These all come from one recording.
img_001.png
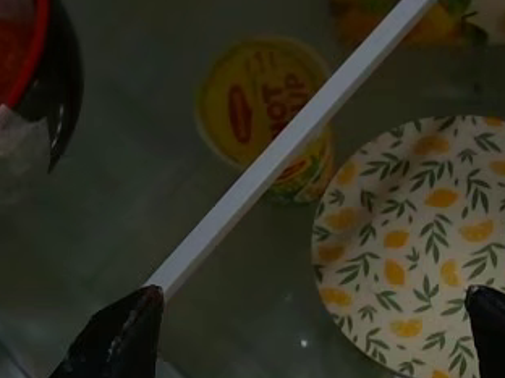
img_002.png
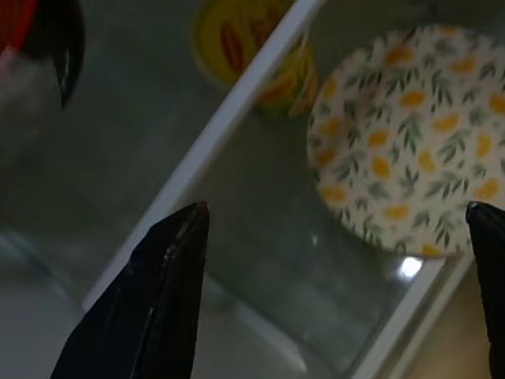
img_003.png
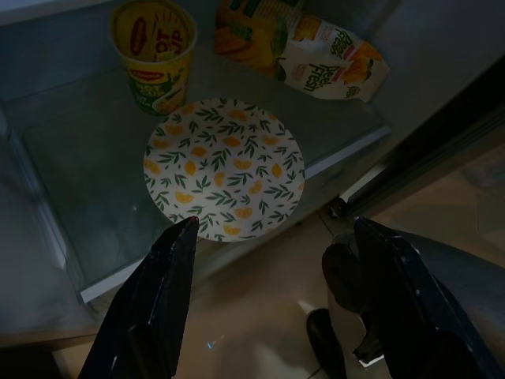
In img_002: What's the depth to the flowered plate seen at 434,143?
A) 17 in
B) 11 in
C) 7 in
B

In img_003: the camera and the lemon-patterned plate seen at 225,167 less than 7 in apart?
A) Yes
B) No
B

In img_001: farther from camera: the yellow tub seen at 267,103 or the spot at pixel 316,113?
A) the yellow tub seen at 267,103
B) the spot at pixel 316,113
A

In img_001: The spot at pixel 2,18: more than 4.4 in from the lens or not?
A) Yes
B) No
A

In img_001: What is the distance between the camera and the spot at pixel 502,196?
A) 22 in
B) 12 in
B

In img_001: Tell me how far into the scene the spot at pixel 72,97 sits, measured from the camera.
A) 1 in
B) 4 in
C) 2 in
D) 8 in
D

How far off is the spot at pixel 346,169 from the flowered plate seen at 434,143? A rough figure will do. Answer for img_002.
2 in.

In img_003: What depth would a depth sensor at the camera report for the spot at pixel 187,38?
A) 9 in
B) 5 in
A

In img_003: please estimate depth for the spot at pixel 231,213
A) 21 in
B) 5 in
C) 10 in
C

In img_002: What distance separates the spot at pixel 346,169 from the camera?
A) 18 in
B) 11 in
B

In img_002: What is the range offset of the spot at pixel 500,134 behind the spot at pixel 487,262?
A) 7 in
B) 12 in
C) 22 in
A

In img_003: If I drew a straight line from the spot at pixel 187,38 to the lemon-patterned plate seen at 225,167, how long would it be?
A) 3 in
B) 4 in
B

